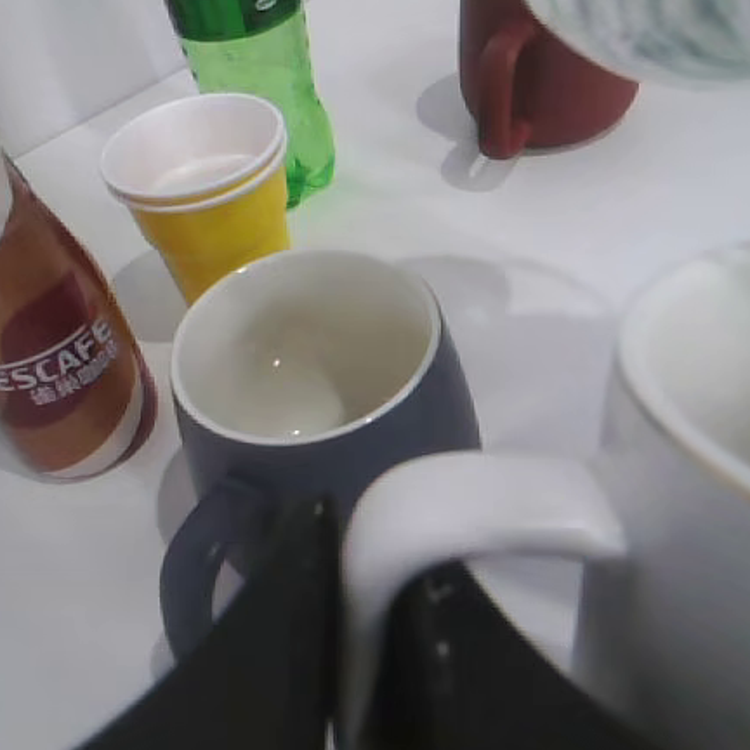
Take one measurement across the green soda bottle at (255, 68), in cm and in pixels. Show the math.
Physical size ≈ 5.3 cm
Edge pixels: (198, 81), (310, 56)
Size in pixels = √((310 − 198)² + (81 − 56)²) = 115 px
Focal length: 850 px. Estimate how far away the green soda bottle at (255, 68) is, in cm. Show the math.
Depth = focal length × physical size / size in pixels = 850 × 5.3 / 115 = 39.2 cm
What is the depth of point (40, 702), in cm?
25.9
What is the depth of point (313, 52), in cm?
55.6
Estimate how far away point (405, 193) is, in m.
0.423
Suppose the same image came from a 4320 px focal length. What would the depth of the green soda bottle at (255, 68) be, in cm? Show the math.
Depth = focal length × physical size / size in pixels = 4320 × 5.3 / 115 = 199.1 cm
